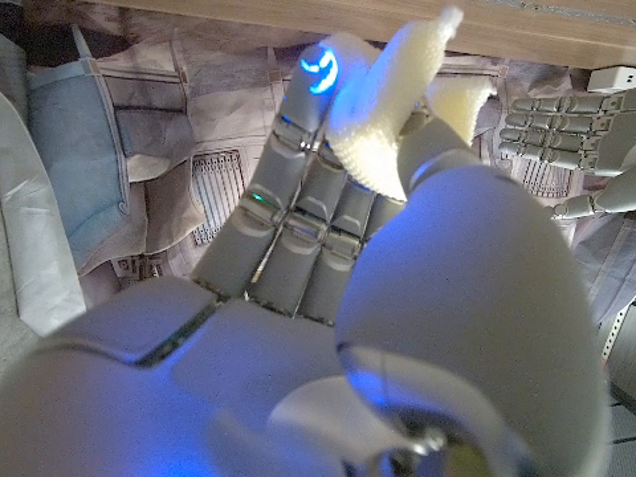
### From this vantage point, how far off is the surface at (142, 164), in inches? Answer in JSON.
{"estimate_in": 27.8}

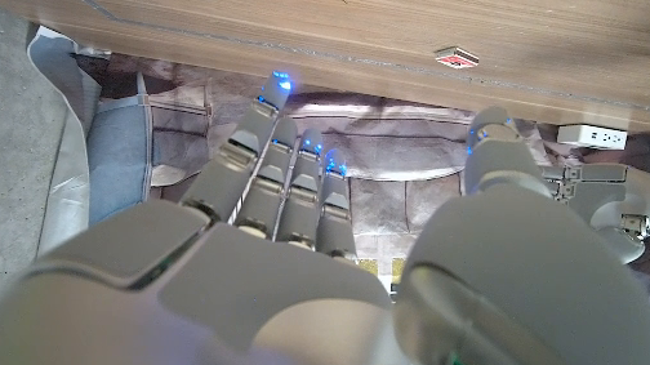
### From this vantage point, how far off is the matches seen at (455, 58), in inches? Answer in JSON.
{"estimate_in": 16.6}

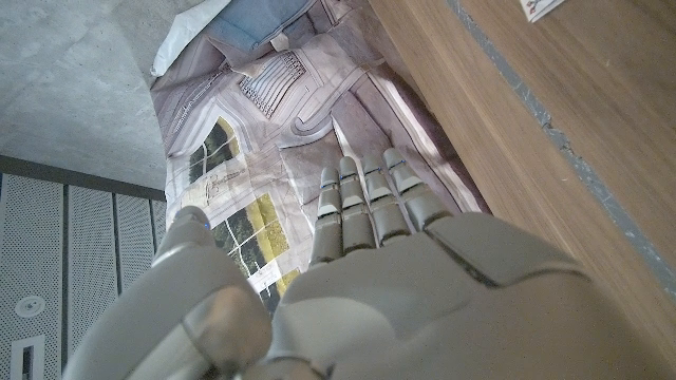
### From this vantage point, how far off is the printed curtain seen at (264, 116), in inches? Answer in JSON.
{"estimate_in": 28.1}

